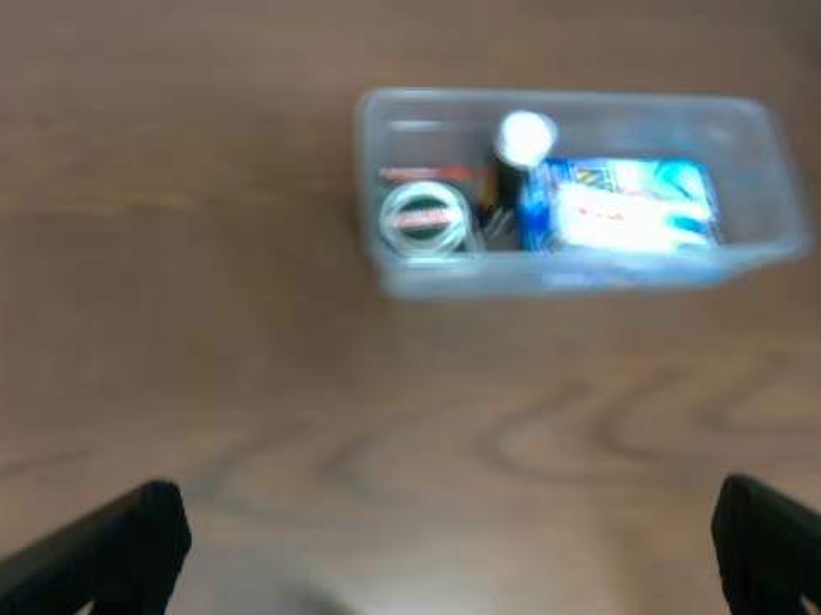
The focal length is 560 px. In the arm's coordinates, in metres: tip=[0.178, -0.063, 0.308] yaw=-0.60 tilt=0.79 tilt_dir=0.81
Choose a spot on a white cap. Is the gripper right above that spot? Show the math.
White cap: pixel (525, 139)
Spot straight below the gripper: (358, 497)
Offset right in the image ≈ 0.094 m
Offset up in the image ≈ 0.226 m
Image right, in the arm's axes = (cos(yaw), sin(yaw)) = (cos(-0.60), sin(-0.60)) = (0.825, -0.565)
Image up, in the arm's axes = (-sin(yaw), cos(yaw)) = (0.565, 0.825)
Move = offset right × image right + offset up × image up = 0.094 × (0.825, -0.565) + 0.226 × (0.565, 0.825) = (0.205, 0.133) m
Goal = tip + move = (0.178, -0.063) + (0.205, 0.133) = (0.383, 0.070) m
Distance to move = √(0.205² + 0.133²) = 0.244 m
Lined up (within 0.02 m)? 0.244 ≥ 0.02, so no
